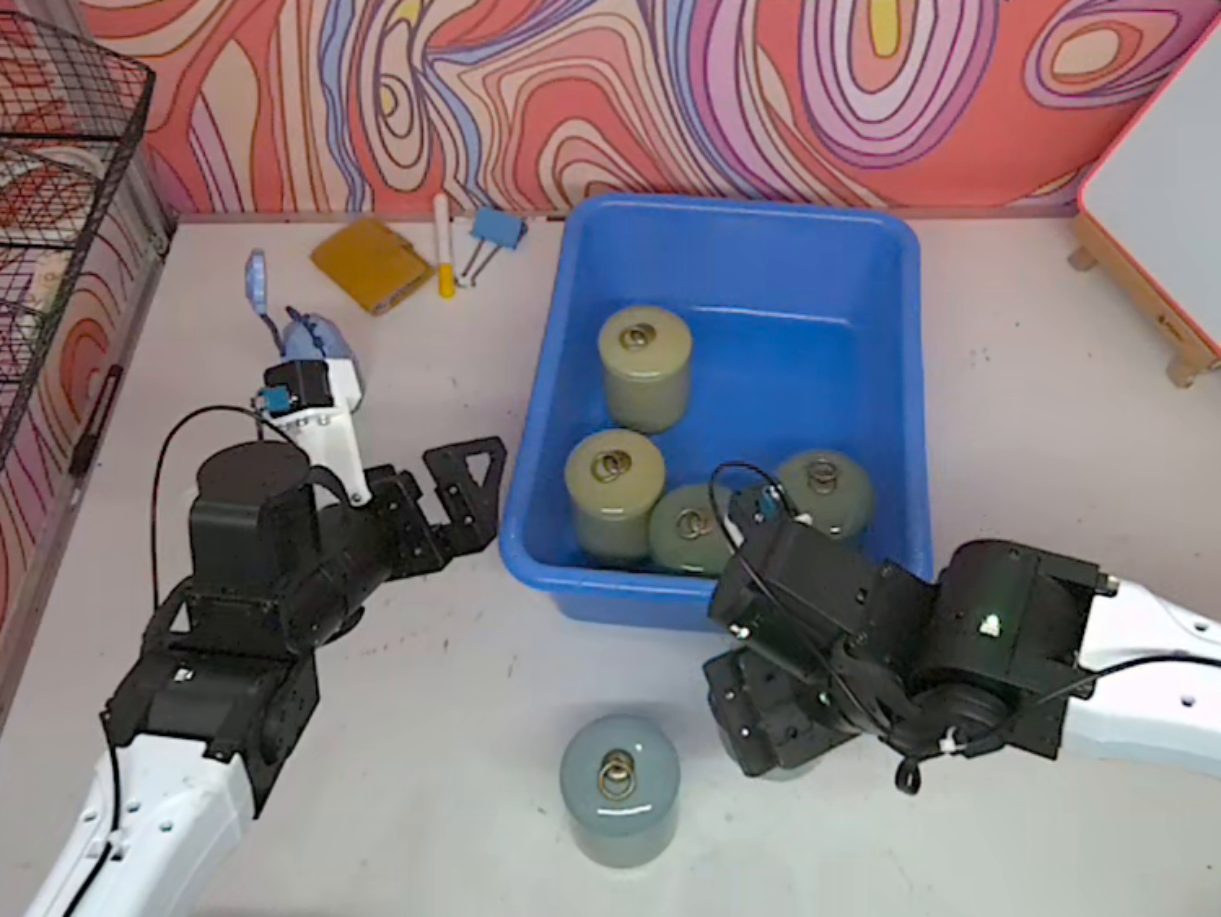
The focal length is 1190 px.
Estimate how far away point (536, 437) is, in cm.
90.8
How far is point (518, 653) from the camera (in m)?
0.927
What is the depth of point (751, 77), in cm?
114.6
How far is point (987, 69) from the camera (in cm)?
113.7
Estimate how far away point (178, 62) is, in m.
1.118
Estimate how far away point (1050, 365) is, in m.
1.112
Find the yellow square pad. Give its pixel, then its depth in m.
(370, 261), 1.180 m
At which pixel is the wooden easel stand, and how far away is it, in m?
(1098, 245), 1.132 m
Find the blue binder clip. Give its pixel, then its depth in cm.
(492, 230), 120.9 cm
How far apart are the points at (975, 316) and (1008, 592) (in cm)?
66.7
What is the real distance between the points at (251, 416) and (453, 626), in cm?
33.2
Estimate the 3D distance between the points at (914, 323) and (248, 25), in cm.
65.7
